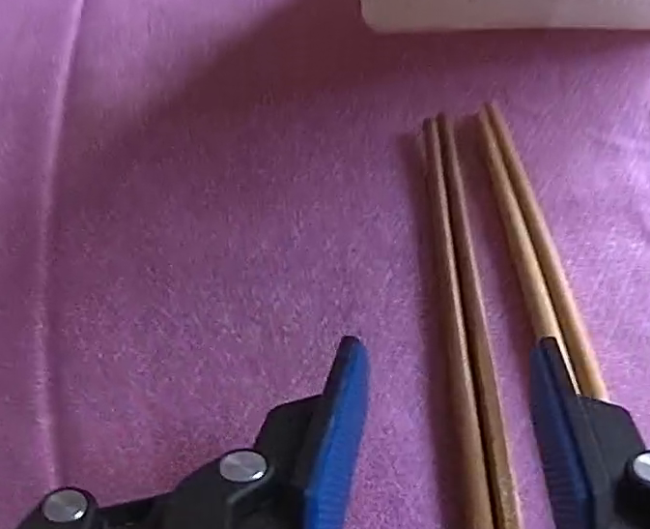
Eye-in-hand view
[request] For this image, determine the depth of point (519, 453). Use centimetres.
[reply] About 14.5 cm
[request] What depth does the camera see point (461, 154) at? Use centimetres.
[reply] About 17.7 cm
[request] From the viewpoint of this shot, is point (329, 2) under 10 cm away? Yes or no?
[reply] No
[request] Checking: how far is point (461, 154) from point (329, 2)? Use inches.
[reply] About 3.1 in
